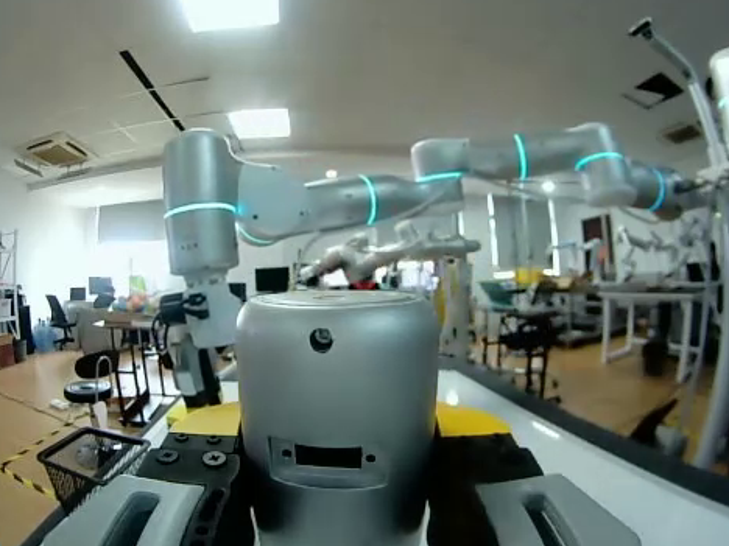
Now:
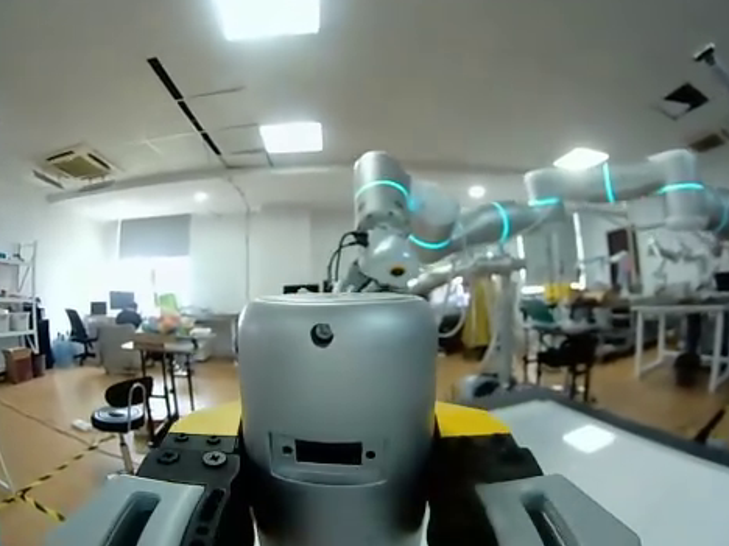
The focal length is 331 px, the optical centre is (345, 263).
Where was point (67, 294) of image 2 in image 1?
[47, 280]
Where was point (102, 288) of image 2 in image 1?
[81, 274]
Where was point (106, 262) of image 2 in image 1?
[85, 248]
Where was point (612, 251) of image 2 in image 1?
[587, 238]
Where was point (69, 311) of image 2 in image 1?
[49, 297]
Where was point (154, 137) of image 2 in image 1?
[128, 125]
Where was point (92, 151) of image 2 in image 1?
[70, 139]
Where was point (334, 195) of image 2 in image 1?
[301, 179]
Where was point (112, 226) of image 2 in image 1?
[91, 212]
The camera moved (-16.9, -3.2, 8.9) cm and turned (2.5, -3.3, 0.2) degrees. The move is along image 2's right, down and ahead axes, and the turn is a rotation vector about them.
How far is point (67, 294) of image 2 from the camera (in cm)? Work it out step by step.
Same point in image 1: (47, 280)
Lens distortion: too large to triangulate
Depth ~ 368.7 cm
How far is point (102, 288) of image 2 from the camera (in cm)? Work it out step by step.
Same point in image 1: (81, 274)
Lens distortion: too large to triangulate
Depth ~ 442.9 cm
